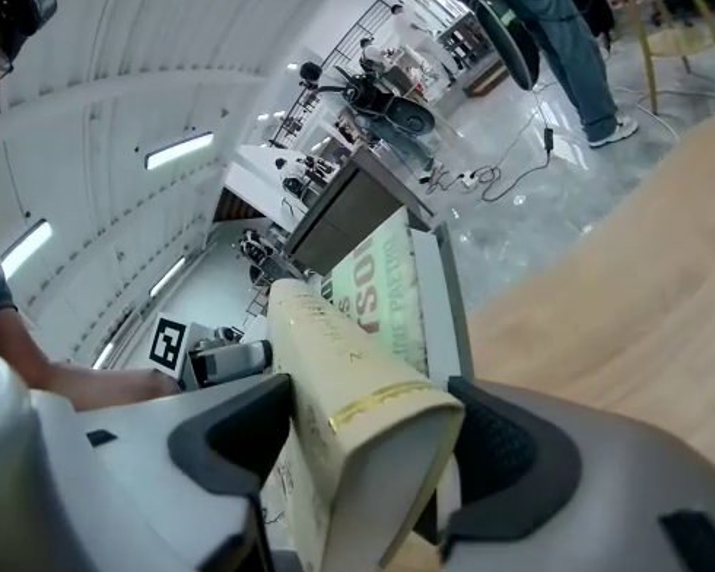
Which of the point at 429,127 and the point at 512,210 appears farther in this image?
the point at 429,127

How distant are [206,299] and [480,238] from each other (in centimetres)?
586.1

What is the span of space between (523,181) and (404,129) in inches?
46.05

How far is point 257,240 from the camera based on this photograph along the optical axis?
3623 millimetres

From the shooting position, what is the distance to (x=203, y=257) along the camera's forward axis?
526.1 centimetres

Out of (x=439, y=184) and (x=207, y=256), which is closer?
(x=439, y=184)

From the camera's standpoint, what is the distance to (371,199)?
1.151 m

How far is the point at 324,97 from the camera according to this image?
1541 millimetres

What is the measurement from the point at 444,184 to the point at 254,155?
396.0 centimetres

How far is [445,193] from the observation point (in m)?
1.607

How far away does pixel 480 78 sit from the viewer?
2.041 metres

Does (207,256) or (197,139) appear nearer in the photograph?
(197,139)

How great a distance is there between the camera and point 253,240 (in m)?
3.570

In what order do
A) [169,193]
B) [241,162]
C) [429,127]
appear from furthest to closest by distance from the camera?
[241,162], [169,193], [429,127]

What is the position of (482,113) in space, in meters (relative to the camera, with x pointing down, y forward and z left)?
(-1.932, 1.831, -1.384)

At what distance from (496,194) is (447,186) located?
647 mm

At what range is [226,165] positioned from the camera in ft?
11.853

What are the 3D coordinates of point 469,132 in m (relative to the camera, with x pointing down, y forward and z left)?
(-1.633, 1.860, -1.177)

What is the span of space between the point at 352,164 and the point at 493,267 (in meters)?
0.856

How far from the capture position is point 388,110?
1534 millimetres

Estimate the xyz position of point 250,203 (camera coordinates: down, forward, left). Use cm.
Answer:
(-176.5, 437.3, 235.4)

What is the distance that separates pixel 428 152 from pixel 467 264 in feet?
4.659

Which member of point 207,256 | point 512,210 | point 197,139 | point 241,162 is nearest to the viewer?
point 512,210
